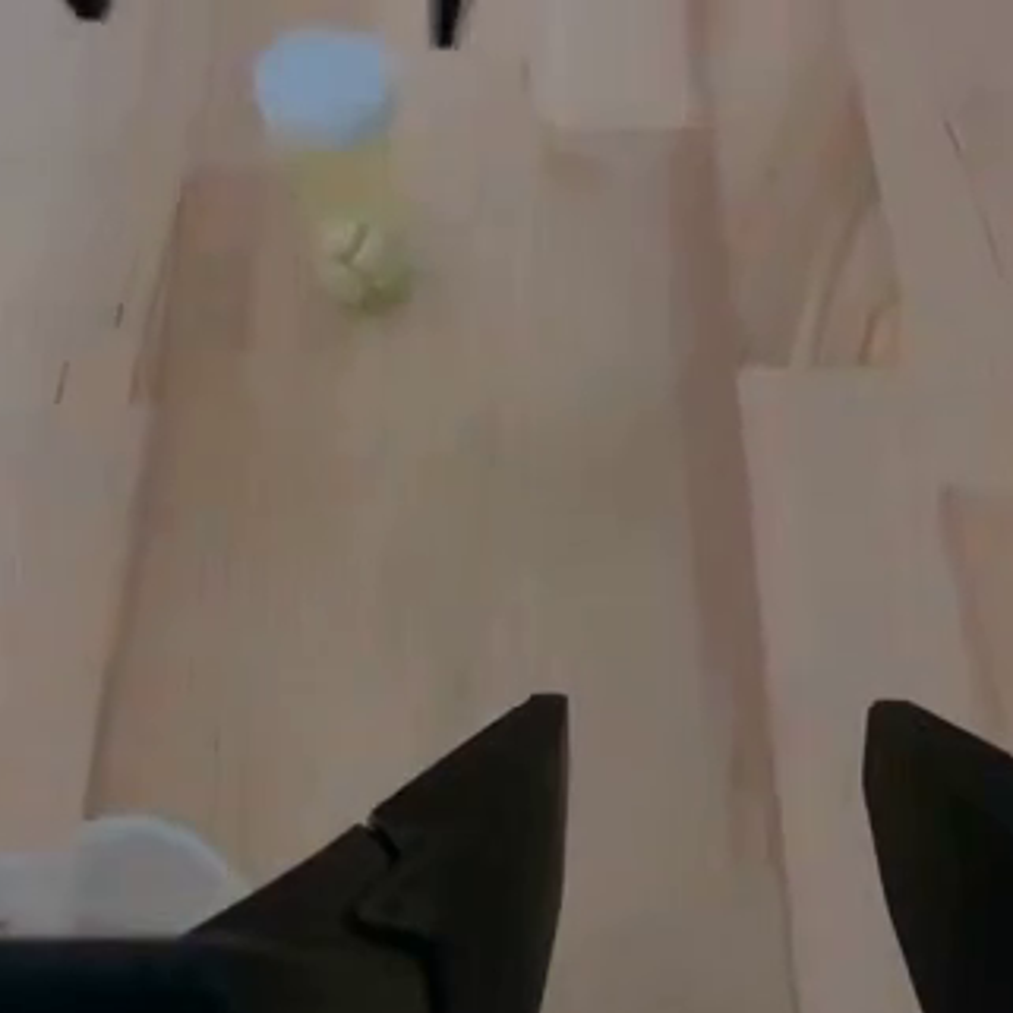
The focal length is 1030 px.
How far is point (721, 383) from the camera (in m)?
0.25
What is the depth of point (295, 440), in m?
0.23
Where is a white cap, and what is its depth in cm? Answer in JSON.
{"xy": [326, 74], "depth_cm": 19.8}
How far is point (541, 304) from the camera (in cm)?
25.3
